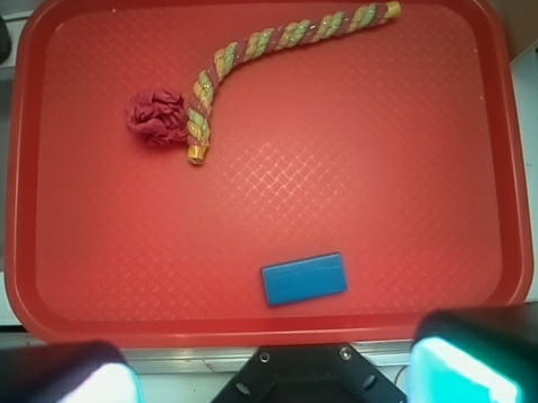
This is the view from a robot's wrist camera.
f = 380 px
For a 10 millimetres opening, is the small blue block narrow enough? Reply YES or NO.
NO
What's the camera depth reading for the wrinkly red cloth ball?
approximately 283 millimetres
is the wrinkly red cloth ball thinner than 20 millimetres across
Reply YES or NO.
NO
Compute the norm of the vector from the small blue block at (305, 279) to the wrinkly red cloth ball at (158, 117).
approximately 167 millimetres
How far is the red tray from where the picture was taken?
approximately 299 millimetres
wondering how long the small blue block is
approximately 63 millimetres
